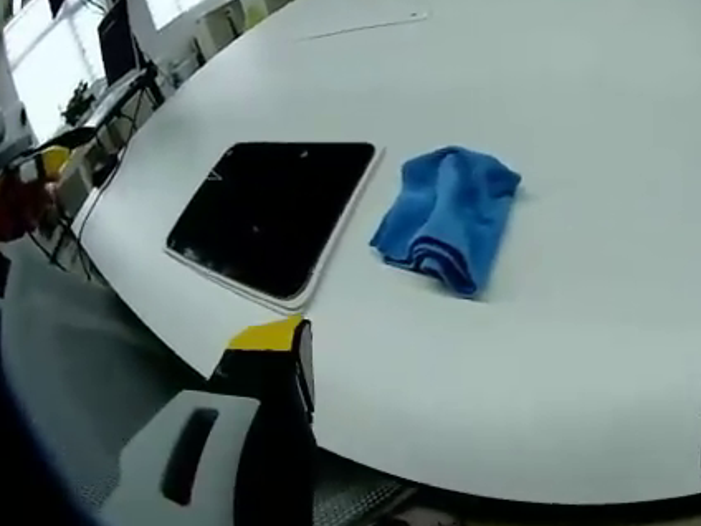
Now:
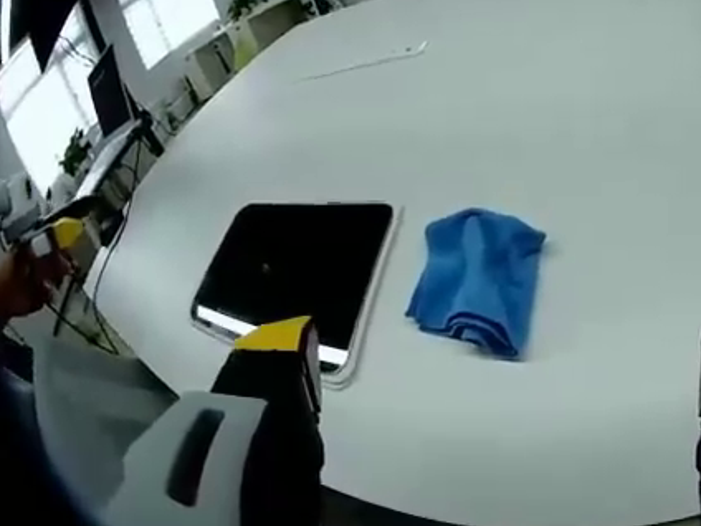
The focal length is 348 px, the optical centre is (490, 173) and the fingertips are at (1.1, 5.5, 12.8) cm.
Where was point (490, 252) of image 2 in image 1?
[462, 186]
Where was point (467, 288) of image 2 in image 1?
[433, 220]
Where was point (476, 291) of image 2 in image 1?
[442, 223]
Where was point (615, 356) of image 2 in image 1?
[582, 307]
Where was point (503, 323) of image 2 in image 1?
[463, 252]
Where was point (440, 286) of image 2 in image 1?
[408, 218]
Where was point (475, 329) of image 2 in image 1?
[435, 258]
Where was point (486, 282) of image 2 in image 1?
[454, 215]
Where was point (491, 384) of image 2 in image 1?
[450, 325]
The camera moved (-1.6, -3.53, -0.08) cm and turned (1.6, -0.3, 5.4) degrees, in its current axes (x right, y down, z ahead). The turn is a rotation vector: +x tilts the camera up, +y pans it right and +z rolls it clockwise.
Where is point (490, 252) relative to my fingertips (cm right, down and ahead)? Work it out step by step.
Same point in image 1: (462, 186)
Lens distortion: small
Without the rotation = (462, 186) rotated by (-1.6, 0.3, -5.4) degrees = (466, 198)
Parallax in y = 198 - 252 = -54 px
Pixels from centre = 198 - 173 = 25 px
Depth = (focal length * move down - pixels from centre * move ahead) / parallax = (348 * (-3.53) - 25 * (-0.08)) / (-54) = (-1228.44 - (-2)) / (-54) = -1226.44 / (-54) = 22.7 cm
Right of the camera = (x - centre x) * depth / focal length = (490 - 490) * 22.7 / 348 = 0.0 cm
Down from the camera = (y - centre y) * depth / focal length = (252 - 173) * 22.7 / 348 = 5.2 cm
From the fingertips = (right, down, depth) - fingertips = (0.0, 5.2, 22.7) - (1.1, 5.5, 12.8) = (-1.1, -0.3, 9.9) cm
Would the fingertips close on that exact spot? no
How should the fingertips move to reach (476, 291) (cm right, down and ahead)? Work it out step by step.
Same point in image 1: (442, 223)
Lens distortion: too large to triangulate
Estimated depth ≈ 19.9 cm
Right of the camera ≈ -0.8 cm
Down from the camera ≈ 7.1 cm
From the fingertips = (right, down, depth) - fingertips = (-0.8, 7.1, 19.9) - (1.1, 5.5, 12.8) = (-1.9, 1.6, 7.1) cm
Would the fingertips close on that exact spot? no
